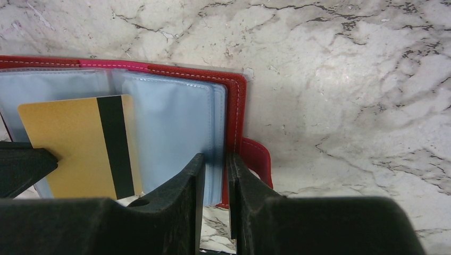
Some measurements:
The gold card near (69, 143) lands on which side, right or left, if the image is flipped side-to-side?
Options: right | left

right

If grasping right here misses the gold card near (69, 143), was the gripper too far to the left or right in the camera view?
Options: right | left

right

